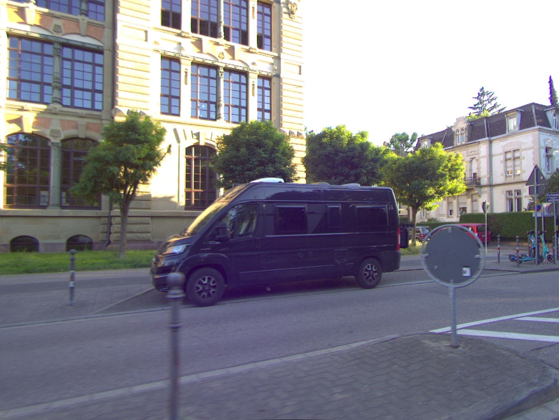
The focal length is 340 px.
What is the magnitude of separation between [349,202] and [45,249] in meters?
15.4

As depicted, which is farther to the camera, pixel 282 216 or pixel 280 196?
pixel 282 216

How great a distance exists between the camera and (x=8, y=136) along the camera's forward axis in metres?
17.4

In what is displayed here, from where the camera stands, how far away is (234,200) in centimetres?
715

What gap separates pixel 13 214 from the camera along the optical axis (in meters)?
16.6

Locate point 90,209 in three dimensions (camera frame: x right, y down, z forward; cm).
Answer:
(-946, -1, 1770)

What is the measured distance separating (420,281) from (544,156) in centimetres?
3335

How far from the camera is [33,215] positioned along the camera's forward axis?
1685 centimetres

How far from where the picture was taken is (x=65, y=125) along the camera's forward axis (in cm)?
1758

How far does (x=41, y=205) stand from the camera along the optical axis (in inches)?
683

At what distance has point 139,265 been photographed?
12.0 m

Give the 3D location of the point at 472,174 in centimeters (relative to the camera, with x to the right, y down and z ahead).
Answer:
(2500, -445, 4338)

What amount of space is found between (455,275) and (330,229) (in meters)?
4.35

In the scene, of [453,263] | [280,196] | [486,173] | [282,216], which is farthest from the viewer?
[486,173]

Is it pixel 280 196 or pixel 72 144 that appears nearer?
pixel 280 196

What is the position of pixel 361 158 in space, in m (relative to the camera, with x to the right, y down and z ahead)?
(3.80, -2.26, 15.65)

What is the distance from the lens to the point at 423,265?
392 centimetres

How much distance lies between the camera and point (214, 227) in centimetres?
675

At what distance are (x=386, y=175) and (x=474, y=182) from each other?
77.8ft

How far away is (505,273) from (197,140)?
15.6 metres

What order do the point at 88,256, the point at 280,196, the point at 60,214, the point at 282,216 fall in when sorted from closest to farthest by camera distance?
the point at 280,196, the point at 282,216, the point at 88,256, the point at 60,214

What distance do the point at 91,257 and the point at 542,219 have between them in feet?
96.6
